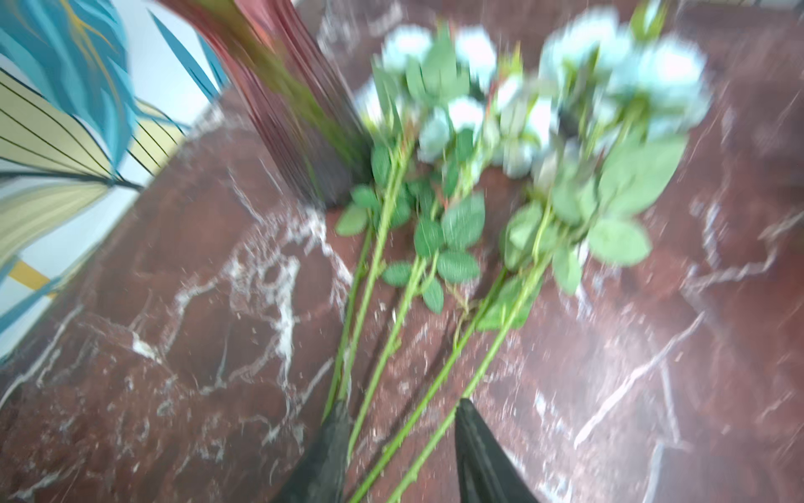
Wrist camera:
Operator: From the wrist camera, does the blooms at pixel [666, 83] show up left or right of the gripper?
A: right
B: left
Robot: A: right
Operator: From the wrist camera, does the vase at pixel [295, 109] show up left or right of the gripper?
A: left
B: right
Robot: A: left
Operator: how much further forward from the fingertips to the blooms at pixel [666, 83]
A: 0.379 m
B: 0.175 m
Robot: B: 0.175 m
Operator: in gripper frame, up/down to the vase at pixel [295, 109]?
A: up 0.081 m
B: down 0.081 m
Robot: A: up 0.081 m
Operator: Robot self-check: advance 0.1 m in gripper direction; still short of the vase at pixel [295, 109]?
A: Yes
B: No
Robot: A: Yes
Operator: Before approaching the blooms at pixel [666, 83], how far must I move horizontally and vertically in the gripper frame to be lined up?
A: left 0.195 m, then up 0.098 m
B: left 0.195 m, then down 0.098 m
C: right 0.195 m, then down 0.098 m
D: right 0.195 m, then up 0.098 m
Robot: D: right 0.195 m, then up 0.098 m
